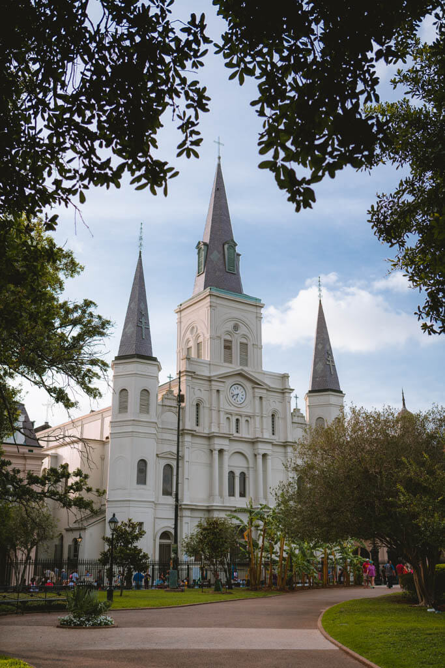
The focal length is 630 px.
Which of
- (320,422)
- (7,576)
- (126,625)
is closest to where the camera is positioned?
(126,625)

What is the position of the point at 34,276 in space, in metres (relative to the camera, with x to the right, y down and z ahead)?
(-2.70, -0.83, 8.99)

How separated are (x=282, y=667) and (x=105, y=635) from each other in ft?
18.9

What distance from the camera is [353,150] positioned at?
5719 millimetres

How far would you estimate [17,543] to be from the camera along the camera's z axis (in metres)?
35.1

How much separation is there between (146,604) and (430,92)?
64.8 ft

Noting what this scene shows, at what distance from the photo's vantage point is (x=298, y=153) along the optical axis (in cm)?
611

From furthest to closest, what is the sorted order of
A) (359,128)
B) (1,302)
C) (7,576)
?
(7,576) > (1,302) > (359,128)

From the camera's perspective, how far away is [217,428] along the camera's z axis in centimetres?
5038

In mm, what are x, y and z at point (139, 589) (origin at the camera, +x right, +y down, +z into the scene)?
(-4580, 14120, 34750)

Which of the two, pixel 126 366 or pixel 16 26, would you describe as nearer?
pixel 16 26

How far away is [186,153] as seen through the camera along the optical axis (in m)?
7.54

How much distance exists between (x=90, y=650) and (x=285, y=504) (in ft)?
54.0

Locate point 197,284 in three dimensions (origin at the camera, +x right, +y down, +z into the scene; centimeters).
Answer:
(-229, -455, 5803)

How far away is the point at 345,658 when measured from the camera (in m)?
11.4

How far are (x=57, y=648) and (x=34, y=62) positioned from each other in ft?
35.5

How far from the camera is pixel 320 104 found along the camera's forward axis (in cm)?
615

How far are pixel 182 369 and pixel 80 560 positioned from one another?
16.1 metres

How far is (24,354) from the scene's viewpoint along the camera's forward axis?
13375 millimetres

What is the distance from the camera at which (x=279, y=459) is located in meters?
53.4

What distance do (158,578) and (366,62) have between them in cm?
3803

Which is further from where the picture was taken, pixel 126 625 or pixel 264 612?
pixel 264 612

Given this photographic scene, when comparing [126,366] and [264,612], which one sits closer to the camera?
[264,612]
